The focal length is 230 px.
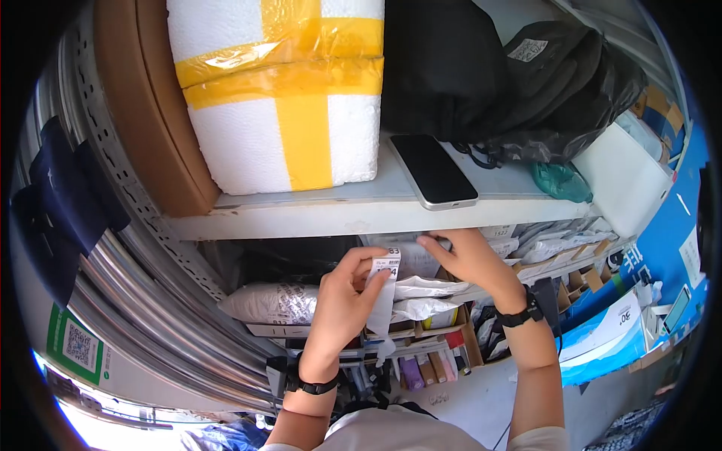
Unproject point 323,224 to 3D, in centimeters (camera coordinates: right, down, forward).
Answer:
(-4.3, 0.4, 25.3)

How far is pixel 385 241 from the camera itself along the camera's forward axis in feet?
1.28

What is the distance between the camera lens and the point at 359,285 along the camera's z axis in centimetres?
31.1

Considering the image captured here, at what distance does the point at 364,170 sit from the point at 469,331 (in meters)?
0.65

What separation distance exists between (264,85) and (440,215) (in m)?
0.23

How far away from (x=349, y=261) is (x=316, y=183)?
0.314 ft

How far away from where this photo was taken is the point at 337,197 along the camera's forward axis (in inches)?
9.64

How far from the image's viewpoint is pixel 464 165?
0.29m

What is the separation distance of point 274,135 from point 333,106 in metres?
0.06

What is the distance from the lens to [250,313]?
311mm

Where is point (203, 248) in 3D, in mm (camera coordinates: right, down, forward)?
(-307, 52, 368)

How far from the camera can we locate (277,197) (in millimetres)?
242

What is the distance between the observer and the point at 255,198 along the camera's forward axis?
0.788 ft

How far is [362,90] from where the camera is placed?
0.562 ft

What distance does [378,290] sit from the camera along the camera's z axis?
284mm

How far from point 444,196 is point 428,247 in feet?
0.36

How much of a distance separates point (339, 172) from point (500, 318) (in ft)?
1.01

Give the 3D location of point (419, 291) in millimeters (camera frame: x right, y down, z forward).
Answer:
(80, 98, 307)
